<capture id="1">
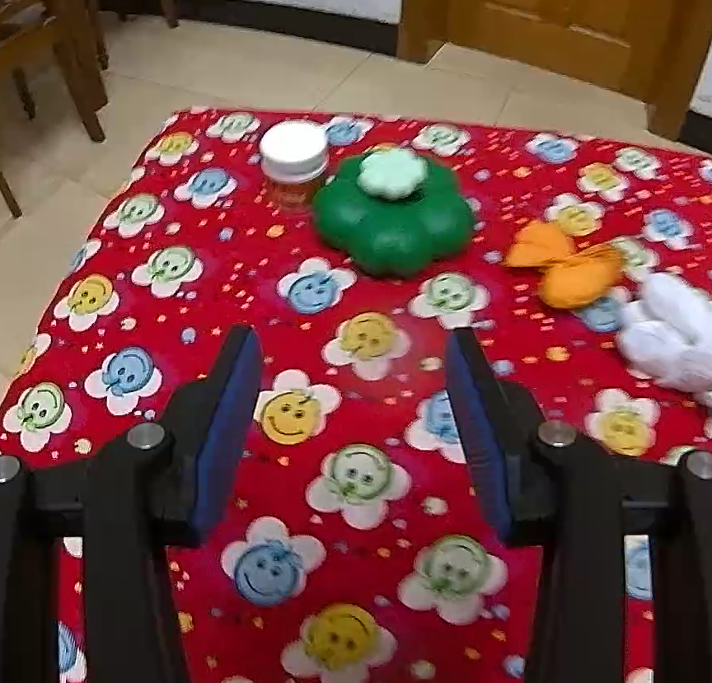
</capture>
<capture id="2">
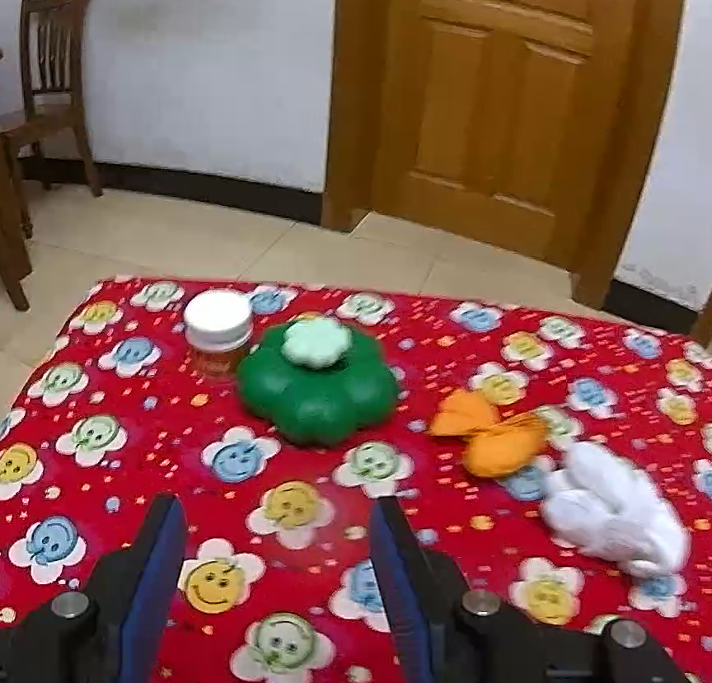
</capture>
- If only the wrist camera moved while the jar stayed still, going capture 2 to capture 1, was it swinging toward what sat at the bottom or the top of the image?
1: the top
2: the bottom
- 2
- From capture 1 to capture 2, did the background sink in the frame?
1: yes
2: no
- 1
